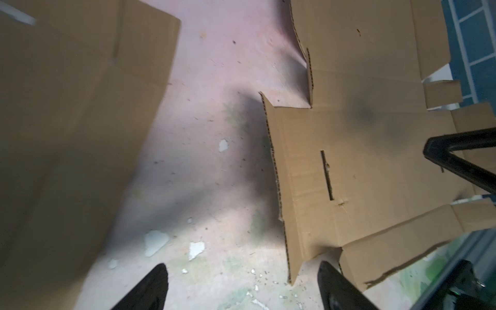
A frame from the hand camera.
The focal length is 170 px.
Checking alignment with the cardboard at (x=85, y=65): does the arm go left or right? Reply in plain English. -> The answer is left.
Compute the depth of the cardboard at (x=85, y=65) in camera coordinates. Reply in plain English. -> Around 138 mm.
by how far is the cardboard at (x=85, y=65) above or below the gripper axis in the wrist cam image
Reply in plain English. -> Just 95 mm up.
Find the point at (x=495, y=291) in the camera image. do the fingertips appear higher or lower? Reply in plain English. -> In the camera image, the fingertips appear higher than the point at (x=495, y=291).
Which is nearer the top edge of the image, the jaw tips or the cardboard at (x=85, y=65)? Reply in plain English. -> The cardboard at (x=85, y=65) is nearer the top of the image than the jaw tips.
